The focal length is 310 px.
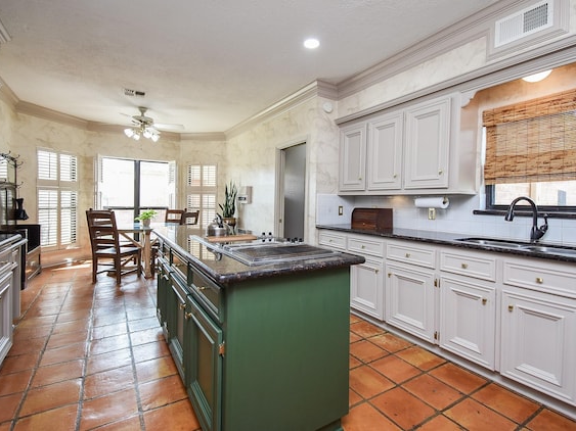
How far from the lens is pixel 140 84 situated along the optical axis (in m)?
3.92

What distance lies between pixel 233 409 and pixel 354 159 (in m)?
2.88

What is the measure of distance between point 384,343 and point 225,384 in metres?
1.77

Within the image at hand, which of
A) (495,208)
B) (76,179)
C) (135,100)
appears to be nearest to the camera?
(495,208)

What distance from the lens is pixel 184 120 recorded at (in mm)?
5545

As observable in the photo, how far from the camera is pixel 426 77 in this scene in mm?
2859

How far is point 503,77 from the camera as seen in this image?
7.35 ft

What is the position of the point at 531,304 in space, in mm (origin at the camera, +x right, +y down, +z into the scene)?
(1451, 534, 1846)

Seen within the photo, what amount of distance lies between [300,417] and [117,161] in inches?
245

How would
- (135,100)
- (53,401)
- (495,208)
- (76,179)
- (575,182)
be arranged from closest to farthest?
(53,401)
(575,182)
(495,208)
(135,100)
(76,179)

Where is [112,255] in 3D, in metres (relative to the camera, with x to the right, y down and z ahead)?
(-2.41, 0.55, 4.27)

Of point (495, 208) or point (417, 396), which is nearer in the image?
point (417, 396)

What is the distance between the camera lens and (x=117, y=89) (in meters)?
4.11

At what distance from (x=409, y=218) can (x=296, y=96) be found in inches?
83.4

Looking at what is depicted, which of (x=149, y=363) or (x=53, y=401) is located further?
(x=149, y=363)

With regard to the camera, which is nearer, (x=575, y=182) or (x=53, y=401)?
(x=53, y=401)

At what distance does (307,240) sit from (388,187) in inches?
46.7

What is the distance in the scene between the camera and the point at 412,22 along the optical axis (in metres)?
2.51

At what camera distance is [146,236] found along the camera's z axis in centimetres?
463

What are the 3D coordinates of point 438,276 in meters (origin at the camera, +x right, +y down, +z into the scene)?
(1.15, 0.46, 2.37)

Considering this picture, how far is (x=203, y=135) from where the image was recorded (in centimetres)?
661

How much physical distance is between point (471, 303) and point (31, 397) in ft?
9.46

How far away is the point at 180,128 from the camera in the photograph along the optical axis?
5964 millimetres
